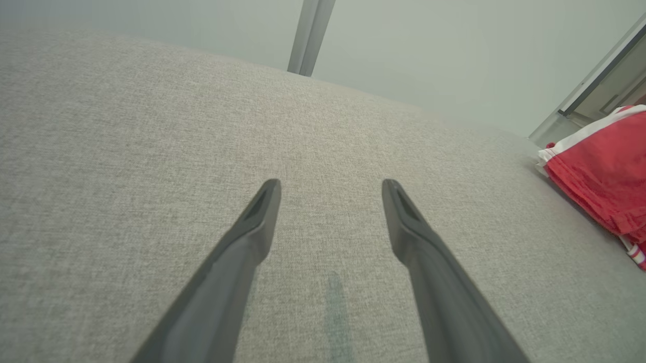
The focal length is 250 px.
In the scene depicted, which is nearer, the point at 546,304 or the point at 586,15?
the point at 546,304

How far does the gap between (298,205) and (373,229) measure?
0.054 metres

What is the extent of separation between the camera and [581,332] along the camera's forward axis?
177 mm

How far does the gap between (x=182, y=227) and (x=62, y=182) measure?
68 mm

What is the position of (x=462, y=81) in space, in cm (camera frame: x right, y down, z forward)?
(43.6, -31.2, 75.5)

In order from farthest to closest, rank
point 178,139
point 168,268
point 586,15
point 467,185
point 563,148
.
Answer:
point 586,15 > point 563,148 > point 467,185 > point 178,139 > point 168,268

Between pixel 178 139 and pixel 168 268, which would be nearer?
pixel 168 268

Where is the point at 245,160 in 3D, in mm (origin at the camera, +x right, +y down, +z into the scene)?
(-54, -15, 178)

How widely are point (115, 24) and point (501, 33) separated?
0.958 m

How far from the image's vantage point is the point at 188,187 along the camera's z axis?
0.490 feet

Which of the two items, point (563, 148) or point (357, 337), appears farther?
point (563, 148)

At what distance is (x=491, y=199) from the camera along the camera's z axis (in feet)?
0.828

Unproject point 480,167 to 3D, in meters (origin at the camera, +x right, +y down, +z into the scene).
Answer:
(0.192, -0.018, 0.299)

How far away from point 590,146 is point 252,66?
18.26 inches

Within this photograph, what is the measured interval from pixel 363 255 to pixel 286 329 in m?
0.061

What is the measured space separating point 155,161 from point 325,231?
0.115 m

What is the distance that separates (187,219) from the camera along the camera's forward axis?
0.136 m

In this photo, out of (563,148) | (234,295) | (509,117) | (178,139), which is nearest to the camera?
(234,295)

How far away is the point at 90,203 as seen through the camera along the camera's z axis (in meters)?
0.125

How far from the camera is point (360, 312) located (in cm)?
13.4

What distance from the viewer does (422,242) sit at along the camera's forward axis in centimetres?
7.4

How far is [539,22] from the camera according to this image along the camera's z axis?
655mm

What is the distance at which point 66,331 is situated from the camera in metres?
0.091
